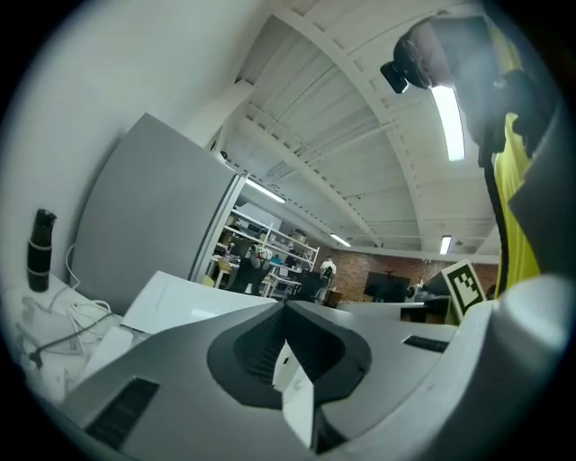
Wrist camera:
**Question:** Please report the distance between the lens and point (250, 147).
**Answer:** about 235 centimetres

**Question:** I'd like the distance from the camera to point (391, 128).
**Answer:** about 102 centimetres

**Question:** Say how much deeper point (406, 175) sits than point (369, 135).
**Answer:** about 27 centimetres

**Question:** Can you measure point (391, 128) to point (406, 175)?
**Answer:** about 77 centimetres

